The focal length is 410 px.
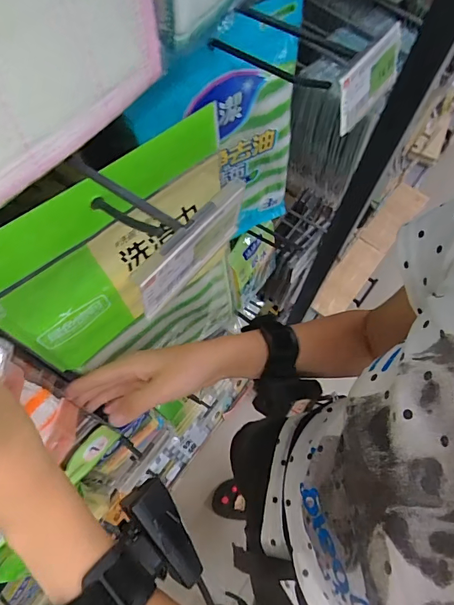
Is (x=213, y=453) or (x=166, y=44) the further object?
(x=213, y=453)

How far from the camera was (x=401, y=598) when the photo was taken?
0.22 m

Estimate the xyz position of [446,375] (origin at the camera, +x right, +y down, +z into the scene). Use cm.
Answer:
(12.4, 4.1, 22.8)

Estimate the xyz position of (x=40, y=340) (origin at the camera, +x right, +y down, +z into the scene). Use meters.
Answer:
(-0.139, 0.028, 0.302)

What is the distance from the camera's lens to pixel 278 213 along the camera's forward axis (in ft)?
2.01

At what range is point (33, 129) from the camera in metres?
0.19

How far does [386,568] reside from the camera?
8.99 inches

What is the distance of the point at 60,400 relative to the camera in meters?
0.35

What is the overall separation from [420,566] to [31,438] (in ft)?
0.78

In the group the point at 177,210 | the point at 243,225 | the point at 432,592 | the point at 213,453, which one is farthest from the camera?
the point at 213,453

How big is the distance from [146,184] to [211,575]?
122.0 centimetres

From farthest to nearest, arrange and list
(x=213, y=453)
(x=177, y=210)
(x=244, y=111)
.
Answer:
(x=213, y=453) → (x=244, y=111) → (x=177, y=210)

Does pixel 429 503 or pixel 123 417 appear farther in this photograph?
pixel 123 417

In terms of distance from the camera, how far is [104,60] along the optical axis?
0.21m

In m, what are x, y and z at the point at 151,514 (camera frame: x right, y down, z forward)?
(-0.051, 0.144, 0.274)

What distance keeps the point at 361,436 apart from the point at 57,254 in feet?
0.77

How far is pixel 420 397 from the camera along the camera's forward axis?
24.1 cm

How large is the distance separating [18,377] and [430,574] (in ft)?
0.98

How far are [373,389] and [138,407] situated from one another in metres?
0.19

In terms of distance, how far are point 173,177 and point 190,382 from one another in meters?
0.17

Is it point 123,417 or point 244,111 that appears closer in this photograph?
point 123,417

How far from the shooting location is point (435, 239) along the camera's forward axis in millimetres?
298

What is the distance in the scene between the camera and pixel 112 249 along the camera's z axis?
293mm
